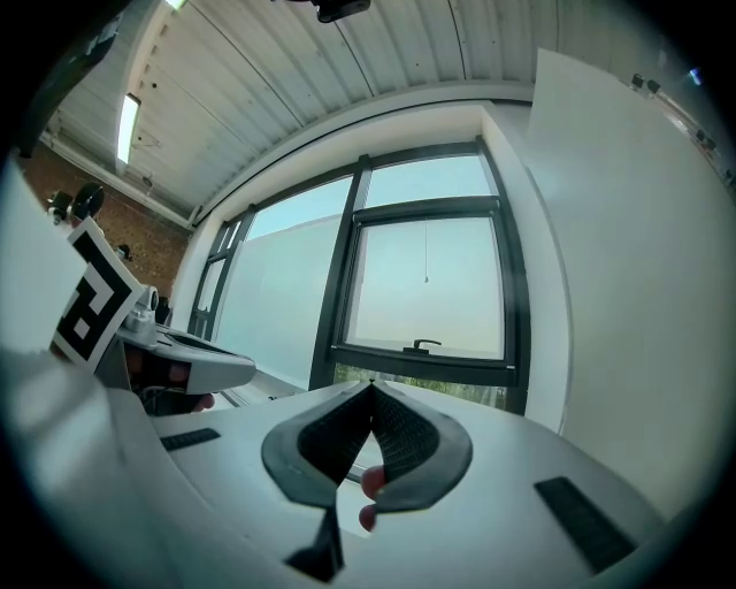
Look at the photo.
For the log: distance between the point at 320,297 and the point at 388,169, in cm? 115.2
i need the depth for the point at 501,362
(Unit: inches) 22.4
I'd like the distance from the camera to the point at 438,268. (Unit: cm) 85.7
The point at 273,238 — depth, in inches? 58.9
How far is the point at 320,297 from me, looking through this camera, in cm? 105.4
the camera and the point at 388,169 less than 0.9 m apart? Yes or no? no
